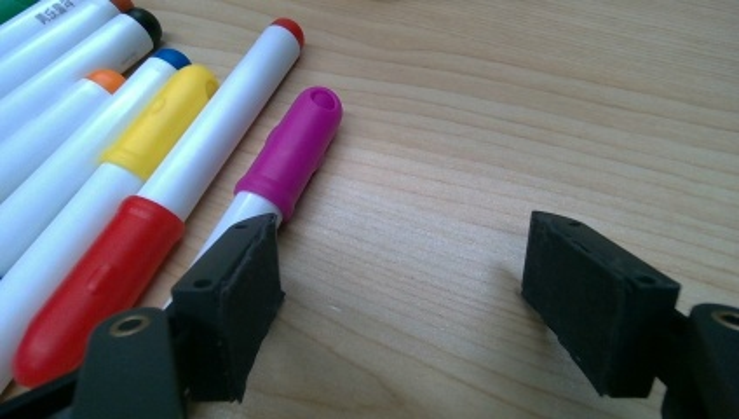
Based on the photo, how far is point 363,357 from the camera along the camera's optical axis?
0.319 feet

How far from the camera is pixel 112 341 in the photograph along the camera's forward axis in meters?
0.056

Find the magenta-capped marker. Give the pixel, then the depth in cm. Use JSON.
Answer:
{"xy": [297, 149], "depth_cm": 11.3}

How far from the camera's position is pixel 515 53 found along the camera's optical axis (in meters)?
0.156

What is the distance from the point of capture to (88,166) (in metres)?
0.113

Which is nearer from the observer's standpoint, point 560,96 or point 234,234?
point 234,234

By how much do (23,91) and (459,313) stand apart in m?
0.156

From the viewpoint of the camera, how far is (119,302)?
0.096 m

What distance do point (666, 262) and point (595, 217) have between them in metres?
0.022

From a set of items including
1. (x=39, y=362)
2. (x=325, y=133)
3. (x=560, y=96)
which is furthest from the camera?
(x=560, y=96)

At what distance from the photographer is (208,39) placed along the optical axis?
16.1cm

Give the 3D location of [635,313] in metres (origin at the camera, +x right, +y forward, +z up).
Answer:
(0.043, 0.061, -0.017)

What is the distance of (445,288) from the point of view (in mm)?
106

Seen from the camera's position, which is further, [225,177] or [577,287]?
[225,177]

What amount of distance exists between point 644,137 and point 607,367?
0.338 ft

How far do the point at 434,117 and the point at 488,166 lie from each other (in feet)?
0.089

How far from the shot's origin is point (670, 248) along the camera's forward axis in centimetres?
11.2

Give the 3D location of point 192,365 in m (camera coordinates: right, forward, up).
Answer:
(-0.030, 0.064, -0.026)
